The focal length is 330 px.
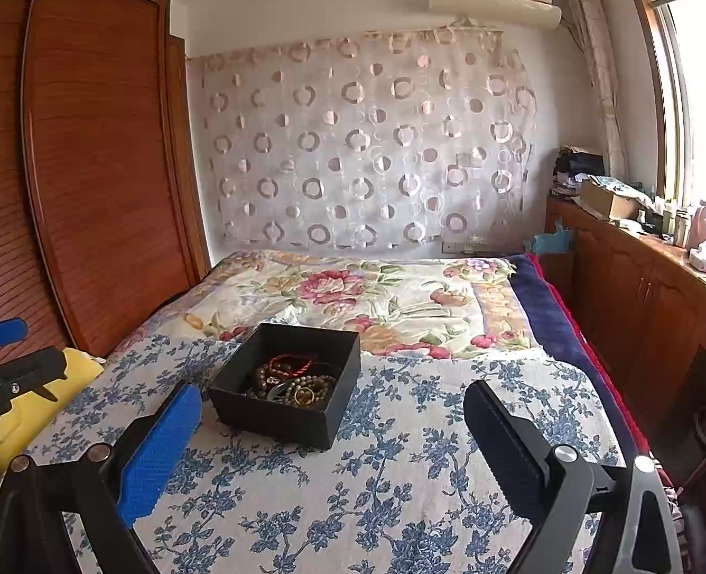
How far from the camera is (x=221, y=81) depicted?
184.7cm

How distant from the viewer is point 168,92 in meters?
1.077

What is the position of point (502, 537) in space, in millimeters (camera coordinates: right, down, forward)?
(123, 196, 181)

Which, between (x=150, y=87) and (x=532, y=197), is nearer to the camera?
(x=150, y=87)

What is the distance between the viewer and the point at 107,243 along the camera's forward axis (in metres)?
0.892

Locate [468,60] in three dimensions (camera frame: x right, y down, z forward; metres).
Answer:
(0.758, -1.435, 1.612)

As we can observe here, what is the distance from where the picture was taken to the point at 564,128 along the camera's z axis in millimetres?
1680

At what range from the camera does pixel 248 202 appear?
2.222 meters

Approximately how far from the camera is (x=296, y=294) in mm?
1257

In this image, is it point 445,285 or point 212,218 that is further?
point 212,218

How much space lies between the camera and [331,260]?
5.064 ft

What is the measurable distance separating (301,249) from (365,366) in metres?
1.995

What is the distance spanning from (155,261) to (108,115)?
24.92 inches

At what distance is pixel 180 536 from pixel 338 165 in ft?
6.941

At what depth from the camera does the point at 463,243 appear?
2126 mm

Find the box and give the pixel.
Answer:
(289,387)

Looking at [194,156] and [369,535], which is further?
[194,156]

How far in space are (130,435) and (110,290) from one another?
1.155m
